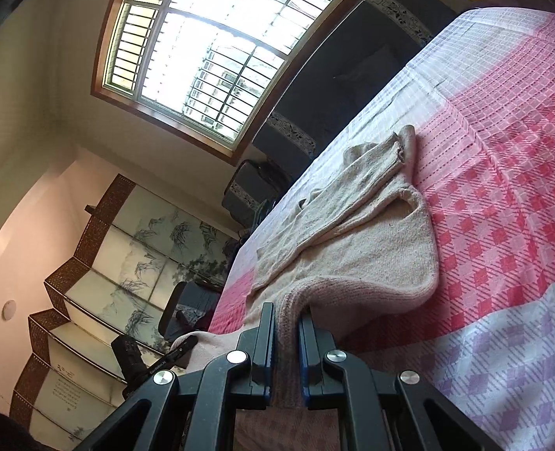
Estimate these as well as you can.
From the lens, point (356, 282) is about 12cm away.
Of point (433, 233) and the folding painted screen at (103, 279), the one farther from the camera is the folding painted screen at (103, 279).
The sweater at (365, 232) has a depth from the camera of 28cm.
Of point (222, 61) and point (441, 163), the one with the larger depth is point (222, 61).
